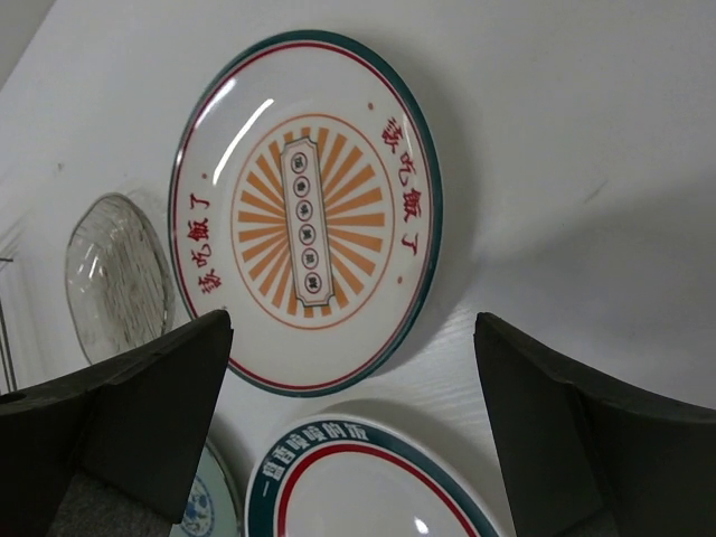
The distance between the lens and the grey plate at [116, 278] is 0.379 m.
The sunburst plate at [304, 213] appears at a camera distance of 0.259 m.
The distance from the camera to the teal plate at [213, 497] is 0.314 m.
Of the surface at [313, 205] and the surface at [406, 19], the camera is closer to the surface at [406, 19].
The estimated depth of the green-rim plate at [358, 481] from the camera is 0.242 m.
The distance between the lens and the surface at [413, 227] is 0.211 m.
In the comparison between the surface at [578, 103] and the surface at [368, 434], the closer to the camera is the surface at [578, 103].
Between the surface at [519, 445] and the surface at [134, 81], the one lying at greater depth is the surface at [134, 81].
